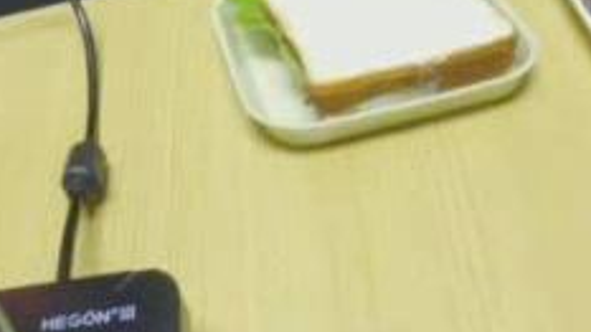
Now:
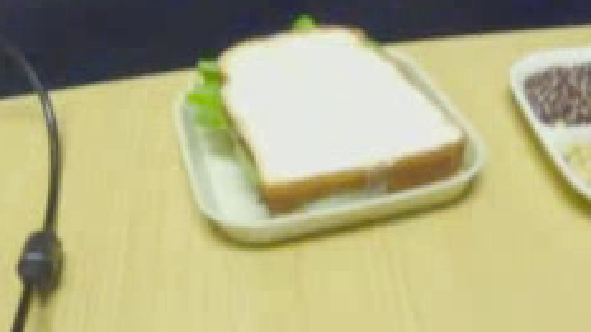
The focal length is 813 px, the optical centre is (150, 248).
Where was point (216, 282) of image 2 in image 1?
[268, 187]
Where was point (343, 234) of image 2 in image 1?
[396, 133]
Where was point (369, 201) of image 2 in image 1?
[421, 99]
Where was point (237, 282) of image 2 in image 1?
[289, 186]
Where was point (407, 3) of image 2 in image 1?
out of view
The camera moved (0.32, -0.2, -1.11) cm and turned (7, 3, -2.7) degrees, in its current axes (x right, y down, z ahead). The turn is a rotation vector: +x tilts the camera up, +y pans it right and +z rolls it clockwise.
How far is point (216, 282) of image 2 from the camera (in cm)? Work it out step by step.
Match in image 1: (268, 187)
Lens distortion: too large to triangulate
Depth ≈ 38.4 cm
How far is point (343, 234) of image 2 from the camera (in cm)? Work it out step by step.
Match in image 1: (396, 133)
Lens distortion: too large to triangulate
Depth ≈ 39.4 cm
